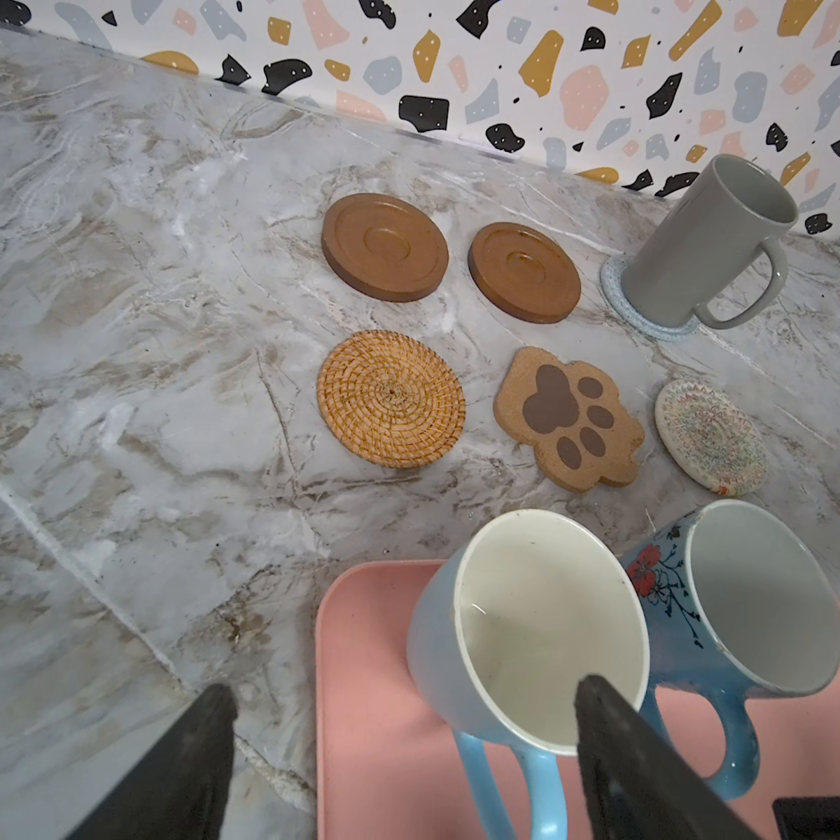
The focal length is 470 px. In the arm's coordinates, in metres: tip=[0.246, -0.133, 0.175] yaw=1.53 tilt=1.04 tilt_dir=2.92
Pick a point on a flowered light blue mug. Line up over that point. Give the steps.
Flowered light blue mug: pixel (726, 575)
Going straight down, the gripper lands at: (305, 726)
Gap right in the image ≈ 0.206 m
Gap up in the image ≈ 0.063 m
Image right, in the arm's axes = (cos(yaw), sin(yaw)) = (cos(1.53), sin(1.53)) = (0.041, 0.999)
Image up, in the arm's axes = (-sin(yaw), cos(yaw)) = (-0.999, 0.041)
Move = gap right · image right + gap up · image up = 0.206 · (0.041, 0.999) + 0.063 · (-0.999, 0.041) = (-0.054, 0.208) m
New position = tip + move = (0.246, -0.133) + (-0.054, 0.208) = (0.192, 0.075) m
Length of the move = √((-0.054)² + 0.208²) = 0.215 m
Lined up already (within 0.02 m)? 0.215 ≥ 0.02, so no
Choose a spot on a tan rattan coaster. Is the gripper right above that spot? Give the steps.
Tan rattan coaster: pixel (390, 392)
Going straight down, the gripper lands at: (305, 726)
Gap right in the image ≈ 0.038 m
Gap up in the image ≈ 0.190 m
Image right, in the arm's axes = (cos(yaw), sin(yaw)) = (cos(1.53), sin(1.53)) = (0.041, 0.999)
Image up, in the arm's axes = (-sin(yaw), cos(yaw)) = (-0.999, 0.041)
Move = gap right · image right + gap up · image up = 0.038 · (0.041, 0.999) + 0.190 · (-0.999, 0.041) = (-0.188, 0.046) m
New position = tip + move = (0.246, -0.133) + (-0.188, 0.046) = (0.058, -0.087) m
Length of the move = √((-0.188)² + 0.046²) = 0.194 m
Lined up (within 0.02 m)? 0.194 ≥ 0.02, so no
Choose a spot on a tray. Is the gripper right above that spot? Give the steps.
Tray: pixel (390, 771)
Going straight down, the gripper lands at: (305, 726)
Gap right in the image ≈ 0.043 m
Gap up in the image ≈ -0.018 m
Image right, in the arm's axes = (cos(yaw), sin(yaw)) = (cos(1.53), sin(1.53)) = (0.041, 0.999)
Image up, in the arm's axes = (-sin(yaw), cos(yaw)) = (-0.999, 0.041)
Move = gap right · image right + gap up · image up = 0.043 · (0.041, 0.999) + (-0.018) · (-0.999, 0.041) = (0.020, 0.042) m
New position = tip + move = (0.246, -0.133) + (0.020, 0.042) = (0.266, -0.091) m
Length of the move = √(0.020² + 0.042²) = 0.047 m
Lined up (within 0.02 m)? 0.047 ≥ 0.02, so no
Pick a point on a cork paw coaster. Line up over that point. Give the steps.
Cork paw coaster: pixel (558, 404)
Going straight down, the gripper lands at: (305, 726)
Gap right in the image ≈ 0.173 m
Gap up in the image ≈ 0.203 m
Image right, in the arm's axes = (cos(yaw), sin(yaw)) = (cos(1.53), sin(1.53)) = (0.041, 0.999)
Image up, in the arm's axes = (-sin(yaw), cos(yaw)) = (-0.999, 0.041)
Move = gap right · image right + gap up · image up = 0.173 · (0.041, 0.999) + 0.203 · (-0.999, 0.041) = (-0.196, 0.181) m
New position = tip + move = (0.246, -0.133) + (-0.196, 0.181) = (0.050, 0.048) m
Length of the move = √((-0.196)² + 0.181²) = 0.267 m
Lined up already (within 0.02 m)? 0.267 ≥ 0.02, so no
